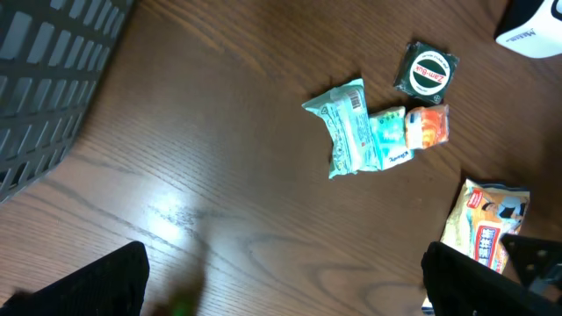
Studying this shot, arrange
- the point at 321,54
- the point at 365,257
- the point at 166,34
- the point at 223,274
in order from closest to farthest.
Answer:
the point at 166,34, the point at 321,54, the point at 223,274, the point at 365,257

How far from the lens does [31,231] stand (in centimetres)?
34.1

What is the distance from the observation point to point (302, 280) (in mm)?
424

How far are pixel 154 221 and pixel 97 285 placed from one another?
0.324 metres

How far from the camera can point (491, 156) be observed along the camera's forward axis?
1.457 ft

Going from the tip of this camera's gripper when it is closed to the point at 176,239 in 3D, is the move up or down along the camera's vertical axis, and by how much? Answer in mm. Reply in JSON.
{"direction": "down", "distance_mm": 73}

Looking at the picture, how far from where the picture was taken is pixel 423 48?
363mm

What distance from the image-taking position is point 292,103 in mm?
369

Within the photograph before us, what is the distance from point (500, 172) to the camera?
454 millimetres

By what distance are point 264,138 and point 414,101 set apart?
0.216m

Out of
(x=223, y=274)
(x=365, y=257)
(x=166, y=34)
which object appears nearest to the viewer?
(x=166, y=34)

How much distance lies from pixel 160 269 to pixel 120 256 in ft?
1.131

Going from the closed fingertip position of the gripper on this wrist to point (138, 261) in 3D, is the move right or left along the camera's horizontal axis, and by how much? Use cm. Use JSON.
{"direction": "left", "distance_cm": 4.4}

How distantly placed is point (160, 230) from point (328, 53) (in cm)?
31.6

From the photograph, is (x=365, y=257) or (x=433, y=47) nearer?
(x=433, y=47)

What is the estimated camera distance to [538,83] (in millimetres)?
435

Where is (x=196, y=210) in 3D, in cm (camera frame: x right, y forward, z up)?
(-11.4, 37.3, -6.7)

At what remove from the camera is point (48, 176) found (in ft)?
1.093

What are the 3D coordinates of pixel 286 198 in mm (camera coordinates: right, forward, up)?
(5, 394, -55)

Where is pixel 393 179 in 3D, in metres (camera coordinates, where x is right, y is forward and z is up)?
(0.163, 0.419, -0.031)

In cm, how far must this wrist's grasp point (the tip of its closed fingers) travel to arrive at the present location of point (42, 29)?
20.9

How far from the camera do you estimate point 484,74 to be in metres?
0.413

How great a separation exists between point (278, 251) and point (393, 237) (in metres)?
0.180

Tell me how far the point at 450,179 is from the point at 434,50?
197 mm

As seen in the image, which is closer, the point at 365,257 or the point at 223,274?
the point at 223,274

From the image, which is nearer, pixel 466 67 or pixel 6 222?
pixel 6 222

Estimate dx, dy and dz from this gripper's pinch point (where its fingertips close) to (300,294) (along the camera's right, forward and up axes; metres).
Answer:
(0.028, 0.332, -0.171)
